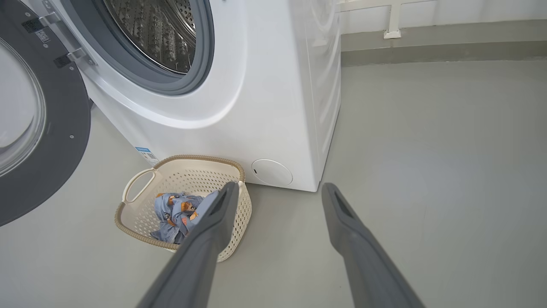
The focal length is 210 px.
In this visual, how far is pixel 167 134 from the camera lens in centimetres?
53.5

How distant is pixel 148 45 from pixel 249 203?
17.24 inches

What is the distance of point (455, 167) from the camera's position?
477 mm

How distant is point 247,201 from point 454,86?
783 millimetres

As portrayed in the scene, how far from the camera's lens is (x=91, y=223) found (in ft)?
2.092

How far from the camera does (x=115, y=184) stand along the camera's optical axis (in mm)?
752

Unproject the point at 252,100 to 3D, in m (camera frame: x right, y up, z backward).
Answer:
(-0.037, 0.092, -0.367)

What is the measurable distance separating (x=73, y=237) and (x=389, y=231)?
87.5cm

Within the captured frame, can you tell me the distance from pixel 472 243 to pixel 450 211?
6.7 cm

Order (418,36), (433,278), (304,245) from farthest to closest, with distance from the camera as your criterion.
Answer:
(418,36), (304,245), (433,278)

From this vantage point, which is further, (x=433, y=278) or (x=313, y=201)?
(x=313, y=201)

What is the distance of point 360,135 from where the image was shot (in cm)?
63.3

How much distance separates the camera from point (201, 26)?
1.036 feet

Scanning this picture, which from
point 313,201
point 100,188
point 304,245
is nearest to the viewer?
point 304,245

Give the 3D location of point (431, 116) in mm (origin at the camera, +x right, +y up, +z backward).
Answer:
(469, 108, -615)

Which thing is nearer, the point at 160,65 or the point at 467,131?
the point at 160,65

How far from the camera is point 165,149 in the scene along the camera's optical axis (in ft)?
1.959

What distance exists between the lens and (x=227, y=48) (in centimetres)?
33.3

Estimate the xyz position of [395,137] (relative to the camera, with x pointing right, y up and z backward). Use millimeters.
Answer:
(345, 46, -594)

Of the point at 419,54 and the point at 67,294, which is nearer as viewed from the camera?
the point at 67,294

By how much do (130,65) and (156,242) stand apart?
372mm

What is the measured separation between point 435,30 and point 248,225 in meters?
1.114

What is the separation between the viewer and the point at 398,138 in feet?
1.924
